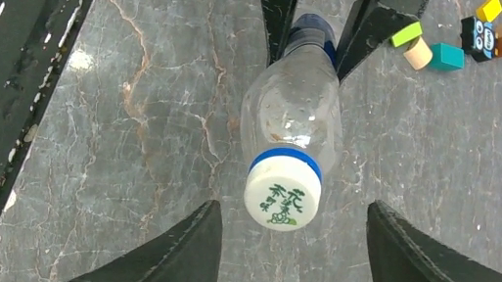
**With y pointing up, when moving the mouse from the cap located at (284, 183) to the bottle located at (290, 117), is the vertical offset negative or positive?**
Positive

**Which side of the photo, bottom or top, should a crop start from so that the cap located at (284, 183) disappears before the bottle located at (290, 117)?**
Bottom

